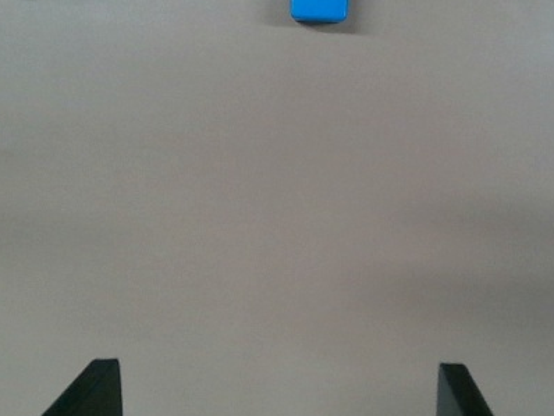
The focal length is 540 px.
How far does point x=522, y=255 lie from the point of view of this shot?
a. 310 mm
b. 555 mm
b. 555 mm
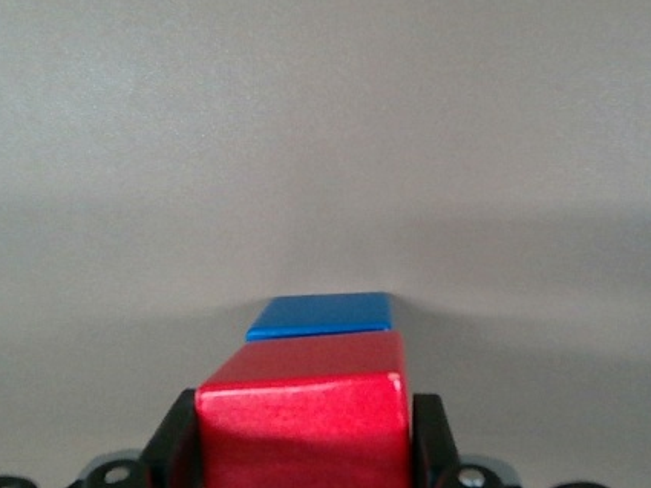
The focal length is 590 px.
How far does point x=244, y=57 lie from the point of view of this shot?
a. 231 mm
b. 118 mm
a. 231 mm
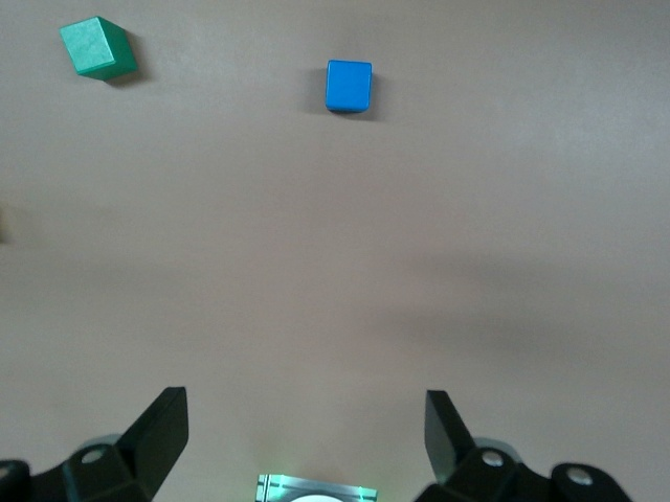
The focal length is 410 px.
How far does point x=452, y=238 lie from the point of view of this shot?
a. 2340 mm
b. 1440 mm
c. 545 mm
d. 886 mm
c. 545 mm
